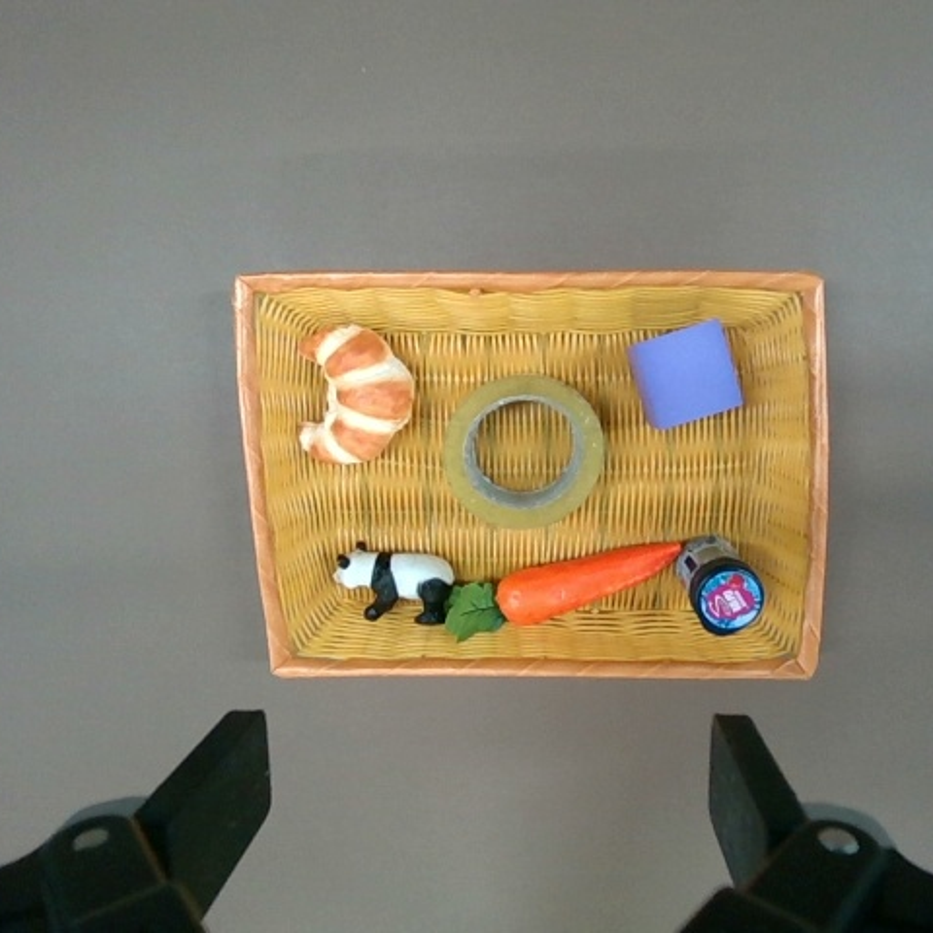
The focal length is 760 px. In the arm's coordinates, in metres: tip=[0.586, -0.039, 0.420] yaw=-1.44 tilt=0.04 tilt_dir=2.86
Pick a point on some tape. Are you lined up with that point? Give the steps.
Tape: at (502, 506)
Spot straight below the gripper: (530, 496)
Error right in the image ≈ -0.020 m
Error up in the image ≈ -0.005 m
Image right, in the arm's axes = (cos(yaw), sin(yaw)) = (cos(-1.44), sin(-1.44)) = (0.130, -0.991)
Image up, in the arm's axes = (-sin(yaw), cos(yaw)) = (0.991, 0.130)
Move = error right * image right + error up * image up = -0.020 * (0.130, -0.991) + (-0.005) * (0.991, 0.130) = (-0.008, 0.019) m
Target = tip + move = (0.586, -0.039) + (-0.008, 0.019) = (0.578, -0.020) m
Length of the move = sqrt((-0.008)^2 + 0.019^2) = 0.021 m
Lined up (within 0.02 m)? 0.021 >= 0.02, so no
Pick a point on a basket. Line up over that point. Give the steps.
Basket: at (739, 475)
Spot straight below the gripper: (530, 496)
Error right in the image ≈ 0.158 m
Error up in the image ≈ 0.008 m
Image right, in the arm's axes = (cos(yaw), sin(yaw)) = (cos(-1.44), sin(-1.44)) = (0.130, -0.991)
Image up, in the arm's axes = (-sin(yaw), cos(yaw)) = (0.991, 0.130)
Move = error right * image right + error up * image up = 0.158 * (0.130, -0.991) + 0.008 * (0.991, 0.130) = (0.028, -0.156) m
Target = tip + move = (0.586, -0.039) + (0.028, -0.156) = (0.614, -0.195) m
Length of the move = sqrt(0.028^2 + (-0.156)^2) = 0.158 m
Lined up before moving (within 0.02 m)? 0.158 >= 0.02, so no
